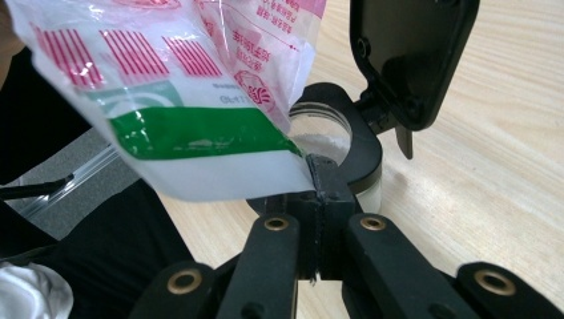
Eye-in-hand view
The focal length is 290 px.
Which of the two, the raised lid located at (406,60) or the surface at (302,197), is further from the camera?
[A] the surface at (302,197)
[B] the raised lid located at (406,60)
[B]
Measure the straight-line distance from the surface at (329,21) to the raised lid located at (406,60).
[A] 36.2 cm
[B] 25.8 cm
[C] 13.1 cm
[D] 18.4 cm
[B]
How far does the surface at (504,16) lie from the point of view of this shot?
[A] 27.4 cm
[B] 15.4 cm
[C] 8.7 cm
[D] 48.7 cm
[A]
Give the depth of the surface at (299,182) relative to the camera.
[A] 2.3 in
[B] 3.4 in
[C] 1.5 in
[B]
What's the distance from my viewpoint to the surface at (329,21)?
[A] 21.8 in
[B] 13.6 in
[B]
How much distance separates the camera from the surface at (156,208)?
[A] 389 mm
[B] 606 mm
[A]
